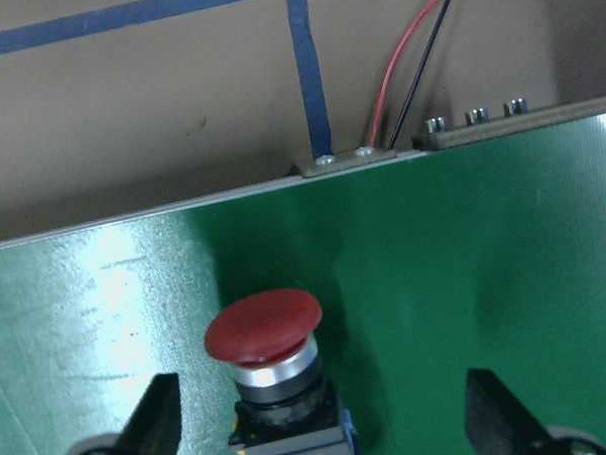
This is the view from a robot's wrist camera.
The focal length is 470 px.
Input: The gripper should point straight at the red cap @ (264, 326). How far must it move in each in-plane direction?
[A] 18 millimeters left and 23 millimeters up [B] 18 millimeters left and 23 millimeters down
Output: A
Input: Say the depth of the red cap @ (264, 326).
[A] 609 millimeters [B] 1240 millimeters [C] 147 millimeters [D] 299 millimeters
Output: C
